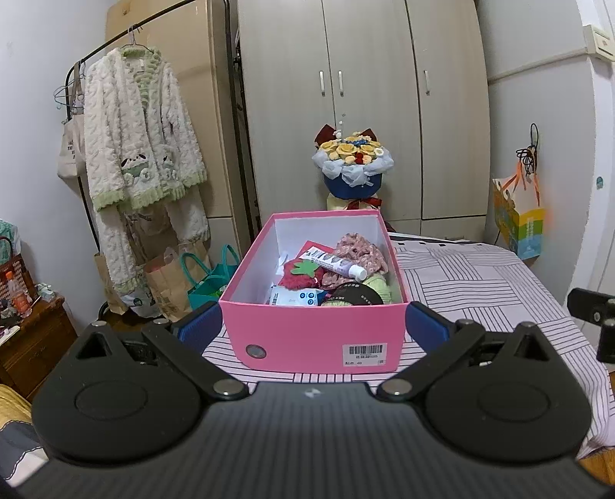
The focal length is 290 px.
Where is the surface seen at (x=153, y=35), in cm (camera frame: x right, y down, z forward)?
(-80.0, -103.0, 102.6)

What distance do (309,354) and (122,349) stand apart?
267 millimetres

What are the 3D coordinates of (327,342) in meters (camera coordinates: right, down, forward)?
(0.019, 0.115, 0.296)

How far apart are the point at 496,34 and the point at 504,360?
53.72 inches

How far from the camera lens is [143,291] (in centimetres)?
116.3

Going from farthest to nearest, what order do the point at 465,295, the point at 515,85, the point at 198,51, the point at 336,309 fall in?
the point at 198,51 → the point at 515,85 → the point at 465,295 → the point at 336,309

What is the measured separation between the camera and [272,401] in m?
0.06

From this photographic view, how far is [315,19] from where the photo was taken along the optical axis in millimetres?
906

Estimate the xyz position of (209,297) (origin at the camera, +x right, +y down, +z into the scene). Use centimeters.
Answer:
(-38.0, 22.9, 102.2)

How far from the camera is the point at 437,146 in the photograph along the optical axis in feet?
3.52

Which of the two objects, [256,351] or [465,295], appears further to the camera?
[465,295]

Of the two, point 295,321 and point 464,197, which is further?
point 464,197

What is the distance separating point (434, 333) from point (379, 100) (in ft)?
3.65

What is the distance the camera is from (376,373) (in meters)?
0.32

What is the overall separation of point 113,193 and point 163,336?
941 mm

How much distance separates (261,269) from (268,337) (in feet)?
0.55

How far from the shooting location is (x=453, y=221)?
3.913ft

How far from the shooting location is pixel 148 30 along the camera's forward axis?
3.338 feet

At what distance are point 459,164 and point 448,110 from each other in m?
0.24

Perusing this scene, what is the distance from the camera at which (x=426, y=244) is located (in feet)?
2.14

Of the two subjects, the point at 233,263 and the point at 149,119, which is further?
the point at 233,263

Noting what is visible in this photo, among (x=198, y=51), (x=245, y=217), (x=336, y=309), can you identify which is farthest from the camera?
(x=245, y=217)

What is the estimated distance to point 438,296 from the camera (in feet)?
1.46
